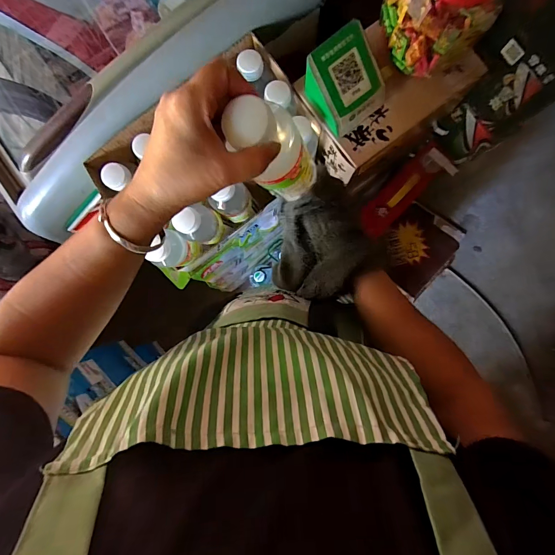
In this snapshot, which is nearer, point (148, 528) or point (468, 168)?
point (148, 528)

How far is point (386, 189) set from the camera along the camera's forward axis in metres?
0.825

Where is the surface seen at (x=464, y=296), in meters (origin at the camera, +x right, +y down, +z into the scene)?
(0.716, 0.072, 1.312)

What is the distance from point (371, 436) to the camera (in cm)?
20.0

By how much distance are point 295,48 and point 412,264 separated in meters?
0.693

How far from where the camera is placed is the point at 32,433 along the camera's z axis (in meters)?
0.218

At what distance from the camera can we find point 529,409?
3.998ft

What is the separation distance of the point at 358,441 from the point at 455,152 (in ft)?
2.610

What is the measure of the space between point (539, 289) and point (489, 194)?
0.428m

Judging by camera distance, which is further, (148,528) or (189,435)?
(189,435)

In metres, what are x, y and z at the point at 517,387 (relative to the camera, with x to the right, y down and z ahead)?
(0.879, 0.403, 1.257)

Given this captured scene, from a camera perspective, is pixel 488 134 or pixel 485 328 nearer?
pixel 488 134

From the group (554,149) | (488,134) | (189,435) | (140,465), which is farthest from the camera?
(554,149)

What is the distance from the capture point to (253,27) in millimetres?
554

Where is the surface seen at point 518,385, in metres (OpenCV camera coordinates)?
(0.885, 0.398, 1.258)

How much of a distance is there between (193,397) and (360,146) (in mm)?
481

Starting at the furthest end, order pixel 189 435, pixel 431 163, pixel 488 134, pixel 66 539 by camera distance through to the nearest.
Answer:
pixel 431 163 → pixel 488 134 → pixel 189 435 → pixel 66 539

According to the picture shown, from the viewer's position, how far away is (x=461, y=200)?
126.7 cm

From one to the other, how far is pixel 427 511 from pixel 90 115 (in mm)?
640

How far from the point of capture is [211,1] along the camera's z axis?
1.736ft

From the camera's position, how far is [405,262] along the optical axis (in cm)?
106.3

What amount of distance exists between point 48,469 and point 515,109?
2.638 ft

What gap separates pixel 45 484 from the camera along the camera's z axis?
171 millimetres
